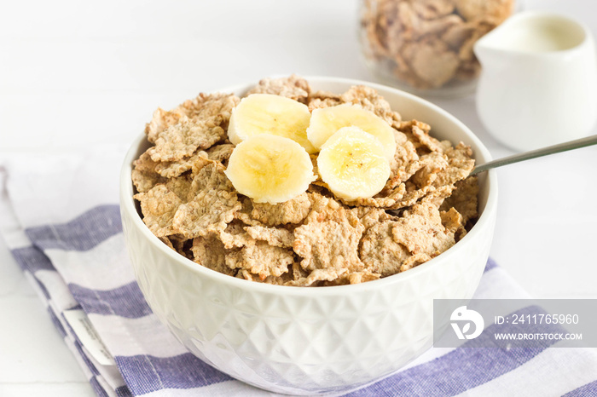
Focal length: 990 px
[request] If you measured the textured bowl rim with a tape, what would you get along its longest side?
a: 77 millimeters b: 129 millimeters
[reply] b
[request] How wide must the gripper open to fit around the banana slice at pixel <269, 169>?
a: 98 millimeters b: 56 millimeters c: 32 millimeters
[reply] c
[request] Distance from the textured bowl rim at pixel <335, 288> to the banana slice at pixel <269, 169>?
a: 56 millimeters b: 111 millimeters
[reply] a
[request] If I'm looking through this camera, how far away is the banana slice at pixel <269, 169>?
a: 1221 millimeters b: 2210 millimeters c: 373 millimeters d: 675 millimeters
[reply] c
